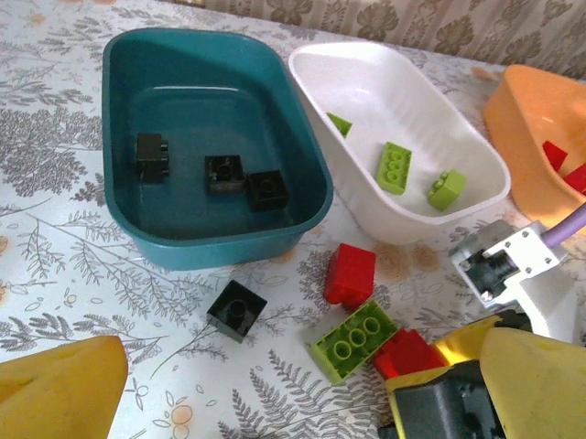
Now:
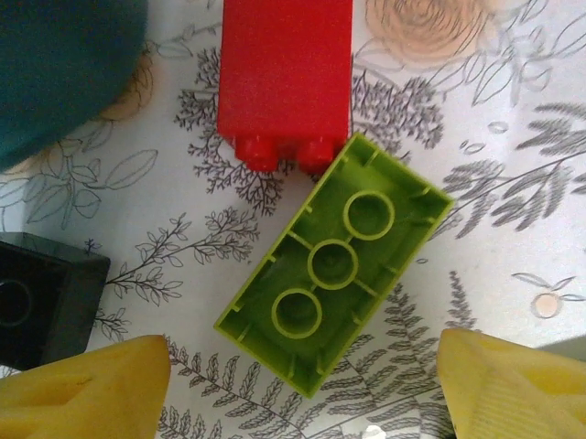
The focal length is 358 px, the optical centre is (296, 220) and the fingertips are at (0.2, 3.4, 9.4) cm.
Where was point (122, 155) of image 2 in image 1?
[273, 274]
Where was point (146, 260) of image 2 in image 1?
[272, 316]
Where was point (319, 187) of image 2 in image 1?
[357, 311]
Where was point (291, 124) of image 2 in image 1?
[355, 287]
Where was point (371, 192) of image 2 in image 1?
[373, 318]
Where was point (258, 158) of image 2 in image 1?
[342, 294]
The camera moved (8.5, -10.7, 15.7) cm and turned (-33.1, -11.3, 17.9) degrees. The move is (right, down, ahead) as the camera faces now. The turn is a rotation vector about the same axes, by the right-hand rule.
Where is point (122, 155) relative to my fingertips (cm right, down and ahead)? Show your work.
In image 1: (273, 274)
Lens distortion: small
With the camera's turn undone = (273, 274) rotated by (33.1, 11.3, -17.9) degrees = (330, 52)
Parallax in x = 330 - 122 = 208 px
Pixels from centre = 330 - 296 = 34 px
Depth = (focal length * move right - pixels from centre * move ahead) / parallax = (358 * 8.5 - 34 * 15.7) / 208 = (3043 - 533.8) / 208 = 2509.2 / 208 = 12.1 cm
Right of the camera = (x - centre x) * depth / focal length = (122 - 296) * 12.1 / 358 = -5.9 cm
Down from the camera = (y - centre y) * depth / focal length = (155 - 220) * 12.1 / 358 = -2.2 cm
Offset = (right, down, depth) - fingertips = (-5.9, -2.2, 12.1) - (0.2, 3.4, 9.4) = (-6.1, -5.6, 2.7) cm
Between the fingers? no
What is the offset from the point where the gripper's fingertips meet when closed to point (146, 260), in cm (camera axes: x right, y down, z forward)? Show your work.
In image 1: (272, 316)
Lens distortion: small
With the camera's turn undone = (272, 316) rotated by (33.1, 11.3, -17.9) degrees = (342, 97)
Parallax in x = 342 - 146 = 196 px
Pixels from centre = 342 - 296 = 46 px
Depth = (focal length * move right - pixels from centre * move ahead) / parallax = (358 * 8.5 - 46 * 15.7) / 196 = (3043 - 722.2) / 196 = 2320.8 / 196 = 11.8 cm
Right of the camera = (x - centre x) * depth / focal length = (146 - 296) * 11.8 / 358 = -4.9 cm
Down from the camera = (y - centre y) * depth / focal length = (260 - 220) * 11.8 / 358 = 1.3 cm
Offset = (right, down, depth) - fingertips = (-4.9, 1.3, 11.8) - (0.2, 3.4, 9.4) = (-5.1, -2.1, 2.4) cm
Between the fingers? no
